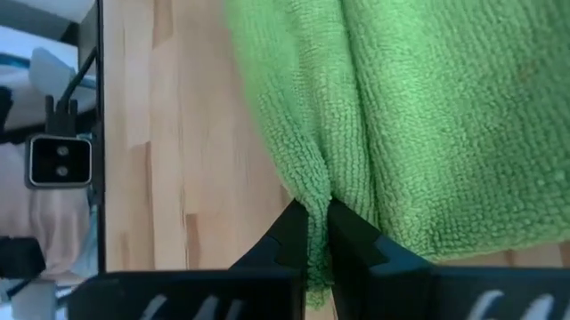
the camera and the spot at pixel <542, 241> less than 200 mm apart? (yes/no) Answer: yes
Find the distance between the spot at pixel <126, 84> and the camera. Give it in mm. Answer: It's roughly 254 mm from the lens.
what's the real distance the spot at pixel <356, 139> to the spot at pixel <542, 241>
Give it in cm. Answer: They're about 6.0 cm apart.
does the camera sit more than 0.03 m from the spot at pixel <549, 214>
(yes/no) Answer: yes
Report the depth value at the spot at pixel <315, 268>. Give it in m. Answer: 0.090 m.
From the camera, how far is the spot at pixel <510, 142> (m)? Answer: Its depth is about 0.085 m.
